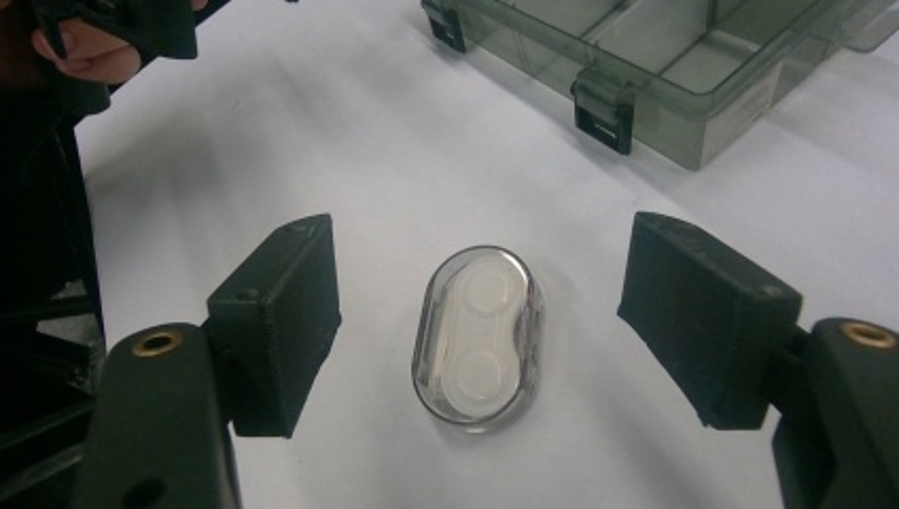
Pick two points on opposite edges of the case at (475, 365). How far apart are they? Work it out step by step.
Actual size ≈ 6.3 cm
Edges: (472, 431), (481, 247)
Size in pixels = √((481 - 472)² + (431 - 247)²) = 184 px
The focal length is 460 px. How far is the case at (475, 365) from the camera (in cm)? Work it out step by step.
Distance from the camera = focal length × actual size / size in pixels = 460 × 6.3 / 184 = 15.8 cm
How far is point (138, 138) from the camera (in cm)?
35.0
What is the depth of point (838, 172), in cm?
15.3
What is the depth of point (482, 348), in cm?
15.1
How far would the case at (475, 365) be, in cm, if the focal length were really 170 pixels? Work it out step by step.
Distance from the camera = focal length × actual size / size in pixels = 170 × 6.3 / 184 = 5.8 cm
